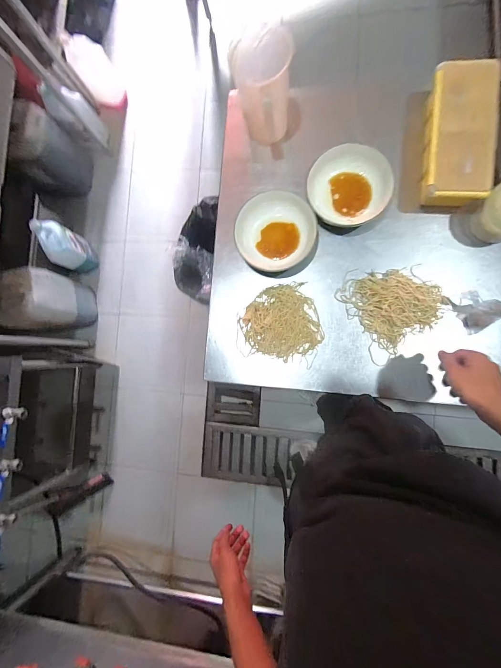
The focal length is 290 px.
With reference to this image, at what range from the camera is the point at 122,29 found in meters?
1.676

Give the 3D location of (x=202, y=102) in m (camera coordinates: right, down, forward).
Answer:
(-0.257, -1.237, 1.570)

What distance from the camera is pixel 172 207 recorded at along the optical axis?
4.945 feet

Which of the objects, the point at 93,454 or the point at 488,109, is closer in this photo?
the point at 488,109

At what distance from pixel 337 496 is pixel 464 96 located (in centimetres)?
72.5

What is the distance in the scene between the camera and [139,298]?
5.211 feet

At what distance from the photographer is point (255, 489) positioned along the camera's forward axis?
141.2 cm

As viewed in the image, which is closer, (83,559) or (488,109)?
(488,109)

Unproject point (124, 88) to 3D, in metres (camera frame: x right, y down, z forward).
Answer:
(-0.707, -1.379, 1.644)

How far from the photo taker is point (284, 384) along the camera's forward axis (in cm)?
64.4

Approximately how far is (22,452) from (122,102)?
1.958 metres

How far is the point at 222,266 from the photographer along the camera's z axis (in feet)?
2.215

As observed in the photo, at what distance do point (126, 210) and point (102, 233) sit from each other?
252mm

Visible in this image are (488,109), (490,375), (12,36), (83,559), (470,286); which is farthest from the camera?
(83,559)

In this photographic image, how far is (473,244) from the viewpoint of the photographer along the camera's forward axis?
24.24 inches

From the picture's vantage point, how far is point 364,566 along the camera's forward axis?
0.336 metres

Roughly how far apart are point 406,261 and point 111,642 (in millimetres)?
1413

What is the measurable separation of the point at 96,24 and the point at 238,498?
2763 mm

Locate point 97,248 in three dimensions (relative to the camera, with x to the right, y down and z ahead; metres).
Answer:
(-0.840, -0.469, 1.606)

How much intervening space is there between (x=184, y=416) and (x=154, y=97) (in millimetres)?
1732

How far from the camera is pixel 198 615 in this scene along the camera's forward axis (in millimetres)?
1239

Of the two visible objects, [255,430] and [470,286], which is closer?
[470,286]

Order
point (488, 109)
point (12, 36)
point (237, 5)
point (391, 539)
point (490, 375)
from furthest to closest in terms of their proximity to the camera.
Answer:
1. point (237, 5)
2. point (12, 36)
3. point (488, 109)
4. point (490, 375)
5. point (391, 539)
